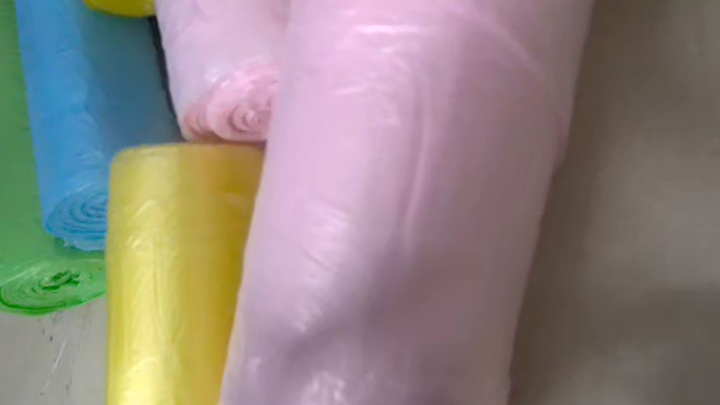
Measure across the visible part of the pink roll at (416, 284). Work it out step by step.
Physical span ≈ 4.7 cm
Opposite edges: (246, 253), (520, 304)
Apparent span = √((520 − 246)² + (304 − 253)²) = 279 px
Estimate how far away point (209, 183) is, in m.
0.15
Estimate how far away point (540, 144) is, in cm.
10.2
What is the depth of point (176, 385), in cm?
14.8
